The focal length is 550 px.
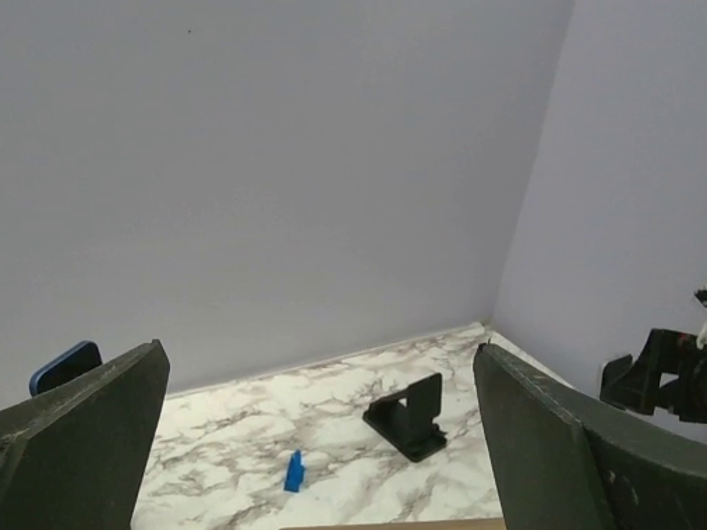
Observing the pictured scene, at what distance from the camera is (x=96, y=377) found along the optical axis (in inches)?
4.43

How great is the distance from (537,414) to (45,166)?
2.079 feet

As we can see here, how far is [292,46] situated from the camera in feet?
2.252

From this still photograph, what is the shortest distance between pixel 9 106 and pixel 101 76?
97mm

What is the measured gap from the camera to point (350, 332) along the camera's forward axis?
0.946 metres

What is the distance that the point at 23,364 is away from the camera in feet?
2.191

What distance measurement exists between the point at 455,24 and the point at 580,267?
45.6cm

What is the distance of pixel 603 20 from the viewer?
0.868 metres

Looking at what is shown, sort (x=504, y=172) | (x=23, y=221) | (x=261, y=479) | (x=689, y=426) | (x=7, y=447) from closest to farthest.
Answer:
(x=7, y=447)
(x=23, y=221)
(x=261, y=479)
(x=689, y=426)
(x=504, y=172)

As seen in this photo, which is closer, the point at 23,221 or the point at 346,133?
the point at 23,221

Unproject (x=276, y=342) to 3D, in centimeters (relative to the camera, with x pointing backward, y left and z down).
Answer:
(-86.7, 12.3, 12.4)

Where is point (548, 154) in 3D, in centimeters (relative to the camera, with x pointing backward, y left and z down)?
(-98.3, -34.6, -19.6)

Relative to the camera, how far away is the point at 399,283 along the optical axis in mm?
957

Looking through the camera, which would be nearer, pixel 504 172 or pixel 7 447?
pixel 7 447

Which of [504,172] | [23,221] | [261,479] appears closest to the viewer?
[23,221]

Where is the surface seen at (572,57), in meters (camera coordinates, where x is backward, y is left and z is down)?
(-0.921, -0.362, -0.342)

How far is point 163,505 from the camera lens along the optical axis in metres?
0.615

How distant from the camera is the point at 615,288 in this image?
90.3cm

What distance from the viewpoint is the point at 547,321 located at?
40.47 inches

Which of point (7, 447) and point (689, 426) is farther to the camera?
point (689, 426)

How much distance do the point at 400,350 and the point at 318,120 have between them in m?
0.443

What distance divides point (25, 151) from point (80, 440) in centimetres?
58.8

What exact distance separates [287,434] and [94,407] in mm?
678
